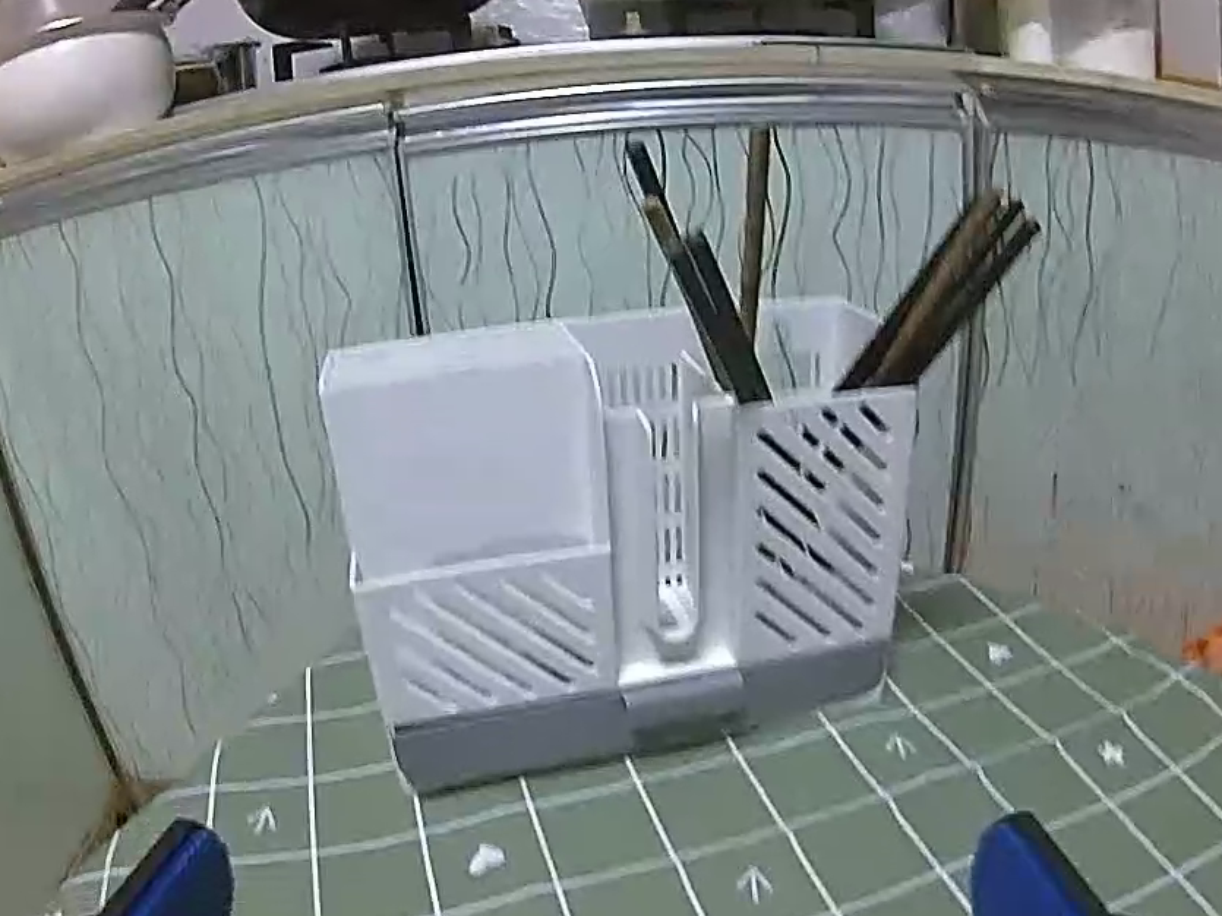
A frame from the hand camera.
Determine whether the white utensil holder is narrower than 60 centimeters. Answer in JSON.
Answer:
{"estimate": true}
